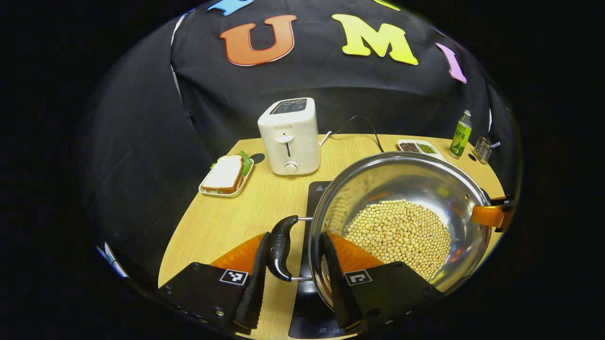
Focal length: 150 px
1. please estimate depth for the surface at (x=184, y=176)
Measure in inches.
20.3 inches
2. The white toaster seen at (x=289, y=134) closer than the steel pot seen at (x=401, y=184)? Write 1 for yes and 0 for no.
0
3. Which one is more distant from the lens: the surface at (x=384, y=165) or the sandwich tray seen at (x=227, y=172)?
the sandwich tray seen at (x=227, y=172)
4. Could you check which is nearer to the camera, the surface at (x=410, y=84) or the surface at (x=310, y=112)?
the surface at (x=310, y=112)
